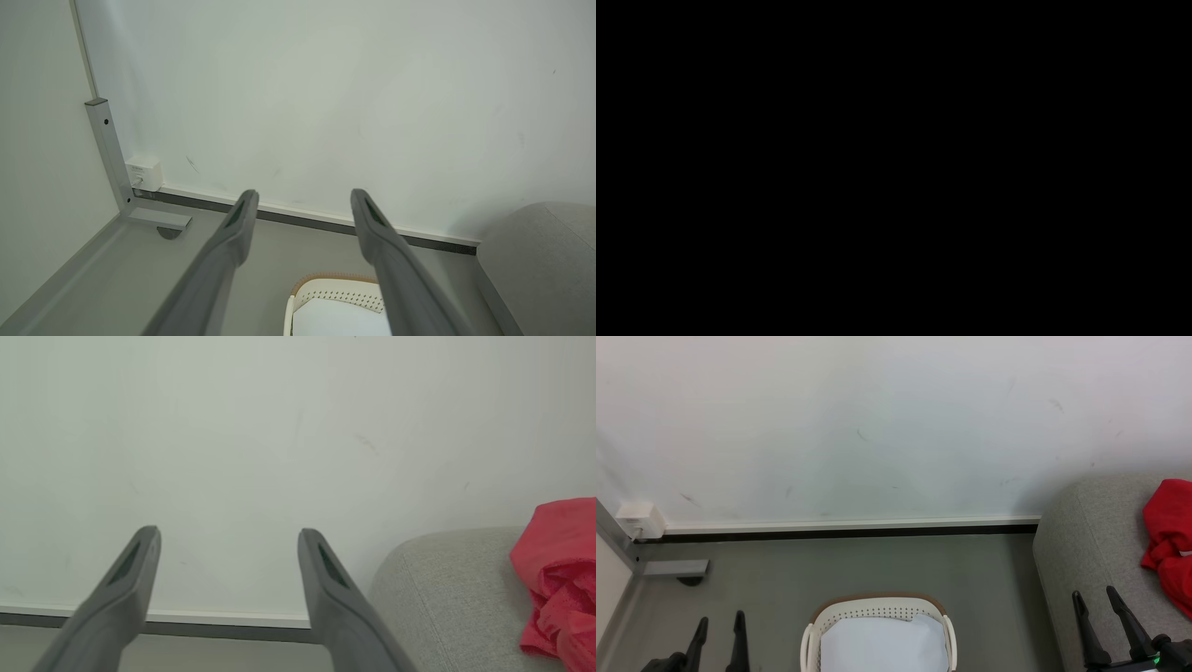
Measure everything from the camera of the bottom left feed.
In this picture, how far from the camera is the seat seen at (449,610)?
roughly 0.375 m

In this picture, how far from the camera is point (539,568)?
roughly 0.321 m

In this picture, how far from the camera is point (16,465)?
roughly 0.620 m

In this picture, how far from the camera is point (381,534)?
roughly 0.669 m

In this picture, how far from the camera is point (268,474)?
roughly 0.626 m

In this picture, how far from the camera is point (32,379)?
roughly 0.558 m

